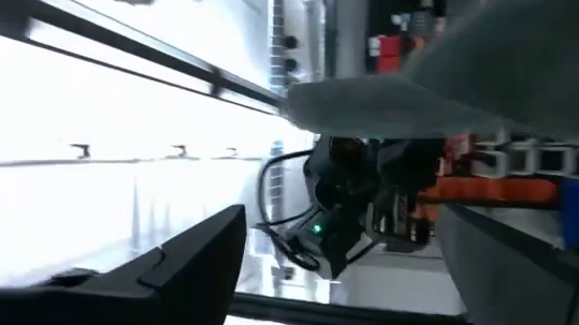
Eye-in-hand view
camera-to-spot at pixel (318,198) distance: 41 centimeters
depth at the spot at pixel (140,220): 269 centimeters
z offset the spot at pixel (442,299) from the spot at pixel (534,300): 524 centimeters
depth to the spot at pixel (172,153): 294 centimeters
